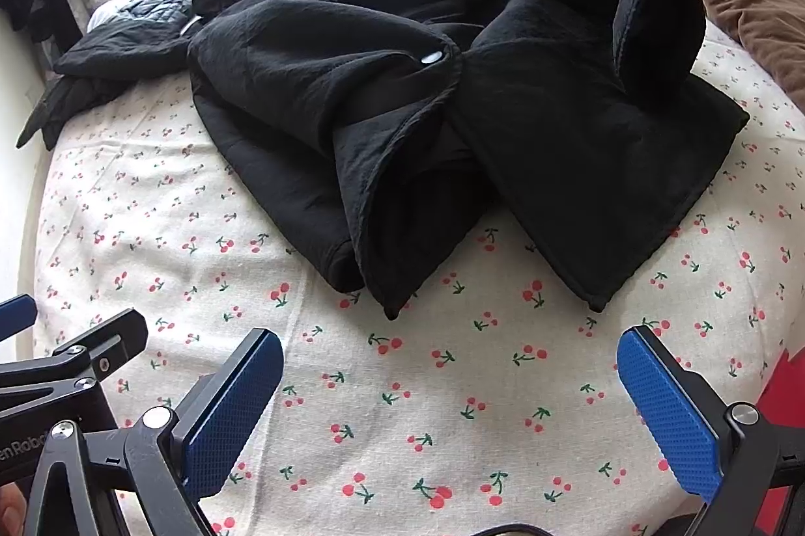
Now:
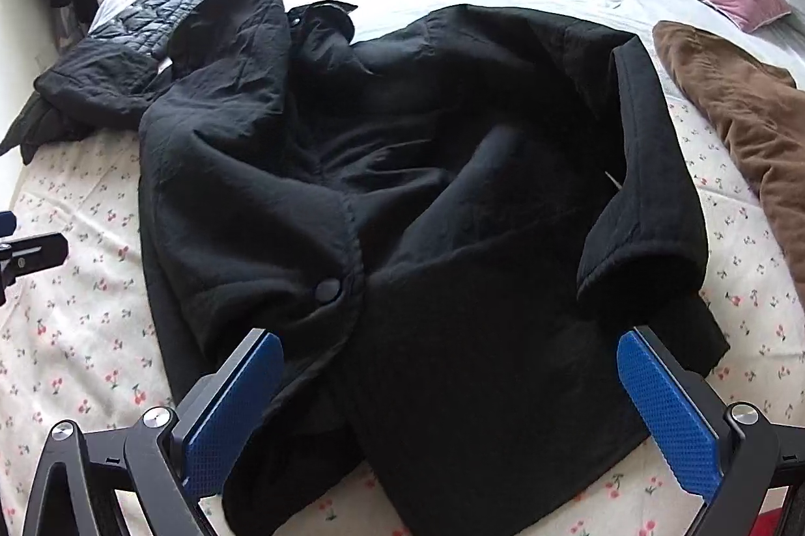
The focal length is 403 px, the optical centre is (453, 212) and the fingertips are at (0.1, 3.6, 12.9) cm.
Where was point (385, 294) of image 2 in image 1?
[478, 59]
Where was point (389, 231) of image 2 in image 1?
[462, 38]
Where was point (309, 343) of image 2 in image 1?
[424, 88]
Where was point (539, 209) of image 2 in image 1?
[566, 34]
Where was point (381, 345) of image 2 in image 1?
[484, 89]
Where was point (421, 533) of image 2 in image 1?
[560, 267]
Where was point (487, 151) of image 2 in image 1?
[517, 1]
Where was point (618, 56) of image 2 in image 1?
out of view
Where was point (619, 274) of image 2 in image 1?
[642, 35]
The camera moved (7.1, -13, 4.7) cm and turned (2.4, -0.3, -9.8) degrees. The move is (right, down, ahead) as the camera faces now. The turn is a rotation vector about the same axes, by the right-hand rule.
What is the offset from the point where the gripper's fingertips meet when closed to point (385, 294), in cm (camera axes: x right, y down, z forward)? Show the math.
In image 1: (478, 59)
Lens distortion: small
Corrected for the turn = (478, 59) rotated by (-2.4, 0.3, 9.8) degrees = (504, 84)
Shift in y = 84 - 294 = -210 px
Pixels from centre = 84 - 212 = -128 px
Depth = (focal length × move down - pixels from centre × move ahead) / shift = (403 × (-13) - (-128) × 4.7) / (-210) = (-5239 - (-601.6)) / (-210) = -4637.4 / (-210) = 22.1 cm
Right of the camera ≈ -3.8 cm
Down from the camera ≈ 4.7 cm
Offset = (right, down, depth) - fingertips = (-3.8, 4.7, 22.1) - (0.1, 3.6, 12.9) = (-3.9, 1.1, 9.2) cm
Between the fingers? no
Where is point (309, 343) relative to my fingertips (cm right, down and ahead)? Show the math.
In image 1: (424, 88)
Lens distortion: large, but it has little effect on this depth
Corrected for the turn = (424, 88) rotated by (-2.4, 0.3, 9.8) degrees = (446, 103)
Shift in y = 103 - 343 = -240 px
Pixels from centre = 103 - 212 = -109 px
Depth = (focal length × move down - pixels from centre × move ahead) / shift = (403 × (-13) - (-109) × 4.7) / (-240) = (-5239 - (-512.3)) / (-240) = -4726.7 / (-240) = 19.7 cm
Right of the camera ≈ -7.7 cm
Down from the camera ≈ 7.0 cm
Offset = (right, down, depth) - fingertips = (-7.7, 7.0, 19.7) - (0.1, 3.6, 12.9) = (-7.8, 3.4, 6.8) cm
Between the fingers? no
